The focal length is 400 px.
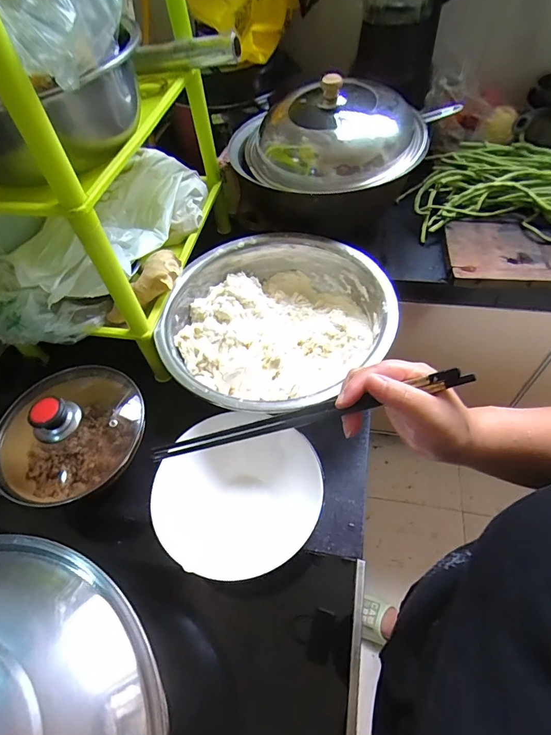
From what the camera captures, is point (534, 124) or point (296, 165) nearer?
point (296, 165)

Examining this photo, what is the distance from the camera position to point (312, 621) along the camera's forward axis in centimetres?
90.2

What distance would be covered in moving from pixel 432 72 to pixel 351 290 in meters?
0.619

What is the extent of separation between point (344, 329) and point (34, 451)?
476 mm

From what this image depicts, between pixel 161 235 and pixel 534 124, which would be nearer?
pixel 161 235

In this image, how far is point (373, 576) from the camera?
1182mm

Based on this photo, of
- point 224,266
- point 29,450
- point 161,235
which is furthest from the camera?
point 224,266

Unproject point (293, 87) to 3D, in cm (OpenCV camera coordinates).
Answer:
(3.8, -59.6, 85.2)

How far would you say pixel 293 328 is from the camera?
0.655 meters

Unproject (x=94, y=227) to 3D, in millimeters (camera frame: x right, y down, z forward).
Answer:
(-194, -151, 430)

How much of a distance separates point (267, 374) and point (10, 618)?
38.0 cm

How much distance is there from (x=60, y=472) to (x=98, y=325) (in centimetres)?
20.5

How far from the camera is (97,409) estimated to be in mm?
563

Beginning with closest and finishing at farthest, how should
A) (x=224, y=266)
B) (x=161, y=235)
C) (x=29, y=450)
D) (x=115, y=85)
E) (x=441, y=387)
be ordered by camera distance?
(x=441, y=387), (x=115, y=85), (x=29, y=450), (x=161, y=235), (x=224, y=266)

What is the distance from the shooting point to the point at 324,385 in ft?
1.979

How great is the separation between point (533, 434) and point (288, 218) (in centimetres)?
58.2

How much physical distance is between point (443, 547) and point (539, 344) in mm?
683

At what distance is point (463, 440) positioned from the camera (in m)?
0.300

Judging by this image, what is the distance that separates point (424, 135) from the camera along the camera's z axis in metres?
0.723

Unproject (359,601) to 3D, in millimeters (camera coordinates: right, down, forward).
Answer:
(95, 264, 452)

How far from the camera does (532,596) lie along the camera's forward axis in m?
0.208

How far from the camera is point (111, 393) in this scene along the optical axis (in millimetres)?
562

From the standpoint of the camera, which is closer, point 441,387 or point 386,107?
point 441,387
